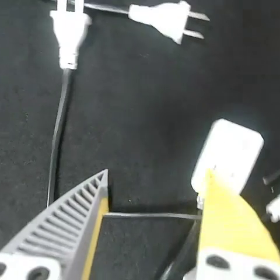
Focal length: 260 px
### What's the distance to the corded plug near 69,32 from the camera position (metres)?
0.186 m

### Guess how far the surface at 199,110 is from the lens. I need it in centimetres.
19.3 cm

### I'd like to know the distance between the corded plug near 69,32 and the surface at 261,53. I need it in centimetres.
13.7 cm

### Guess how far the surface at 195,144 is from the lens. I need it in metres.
0.192 m

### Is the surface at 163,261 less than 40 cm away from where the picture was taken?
yes

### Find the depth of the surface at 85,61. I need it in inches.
7.6 in

